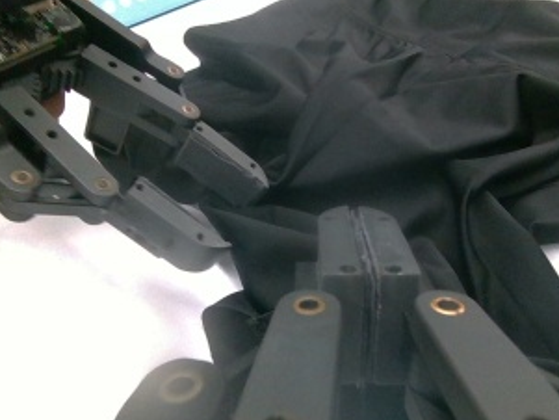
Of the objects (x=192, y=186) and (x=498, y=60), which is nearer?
(x=192, y=186)

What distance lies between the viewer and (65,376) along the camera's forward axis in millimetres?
169

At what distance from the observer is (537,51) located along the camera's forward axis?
24.5 centimetres

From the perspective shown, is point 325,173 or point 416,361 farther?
point 325,173

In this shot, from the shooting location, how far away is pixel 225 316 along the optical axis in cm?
15.3

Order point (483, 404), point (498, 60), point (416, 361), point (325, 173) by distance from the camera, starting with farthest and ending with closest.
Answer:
point (498, 60) > point (325, 173) > point (416, 361) > point (483, 404)

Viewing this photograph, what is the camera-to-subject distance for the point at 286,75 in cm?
23.0

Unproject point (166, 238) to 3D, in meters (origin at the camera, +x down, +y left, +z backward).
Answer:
(0.011, 0.041, -0.154)

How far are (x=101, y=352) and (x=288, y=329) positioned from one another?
0.139 metres

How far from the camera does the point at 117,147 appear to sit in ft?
0.630

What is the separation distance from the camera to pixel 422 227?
17.5 centimetres

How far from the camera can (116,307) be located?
7.36 inches

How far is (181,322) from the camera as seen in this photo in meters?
0.176

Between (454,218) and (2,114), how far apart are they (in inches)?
6.95

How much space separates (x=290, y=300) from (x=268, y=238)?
0.085 metres

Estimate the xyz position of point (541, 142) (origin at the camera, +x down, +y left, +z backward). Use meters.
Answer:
(-0.036, -0.137, -0.199)

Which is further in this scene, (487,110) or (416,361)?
(487,110)

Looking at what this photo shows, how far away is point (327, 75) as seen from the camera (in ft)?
0.641

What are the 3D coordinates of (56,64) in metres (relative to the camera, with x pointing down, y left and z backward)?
(-0.057, 0.086, -0.166)

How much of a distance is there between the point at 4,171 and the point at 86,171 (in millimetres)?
24

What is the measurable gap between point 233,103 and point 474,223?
0.145m

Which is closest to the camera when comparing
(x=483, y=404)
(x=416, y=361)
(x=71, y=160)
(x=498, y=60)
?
(x=483, y=404)

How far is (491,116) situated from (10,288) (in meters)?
0.249
